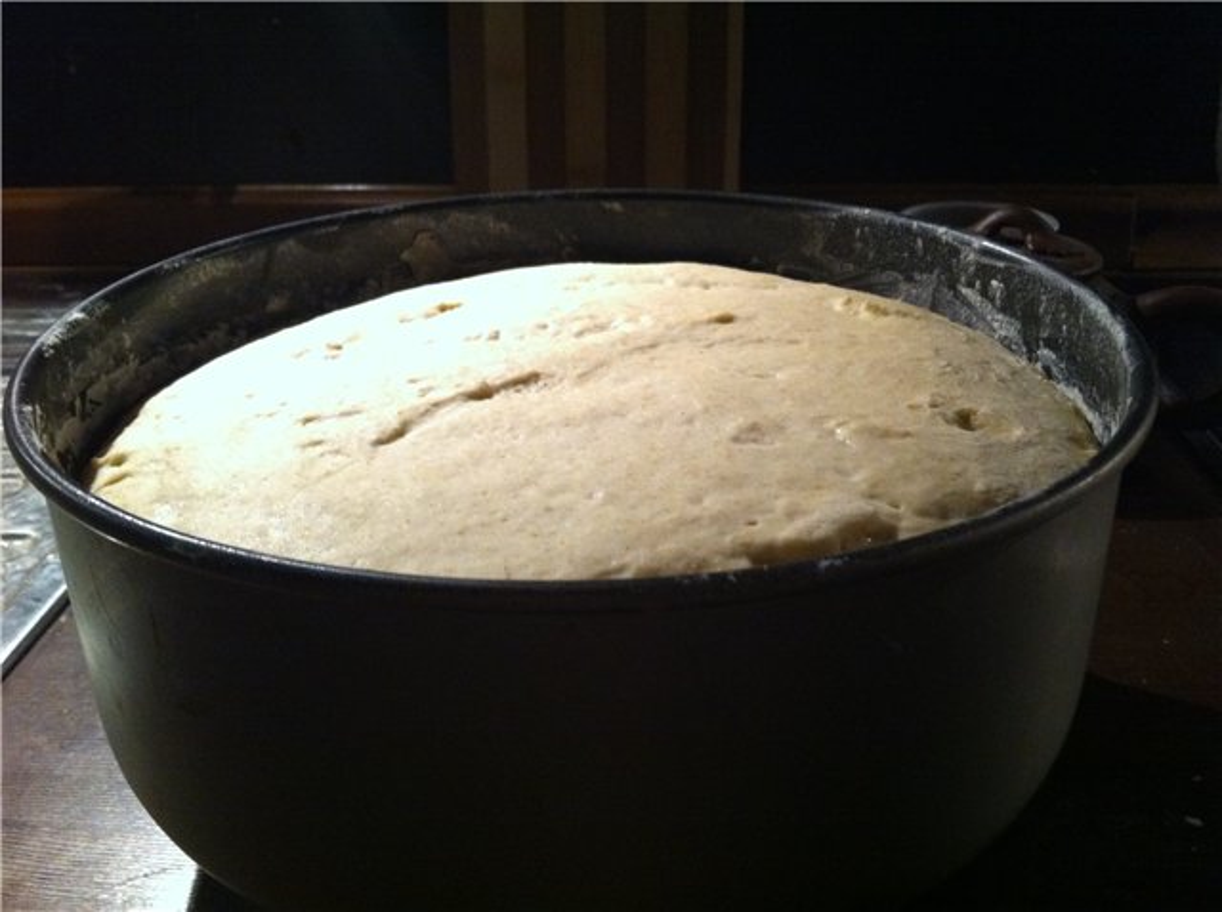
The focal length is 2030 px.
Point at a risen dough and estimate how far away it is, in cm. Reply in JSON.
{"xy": [596, 424], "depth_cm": 45.8}
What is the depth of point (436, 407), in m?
0.472
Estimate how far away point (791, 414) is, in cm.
46.1
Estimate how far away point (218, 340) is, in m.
0.546
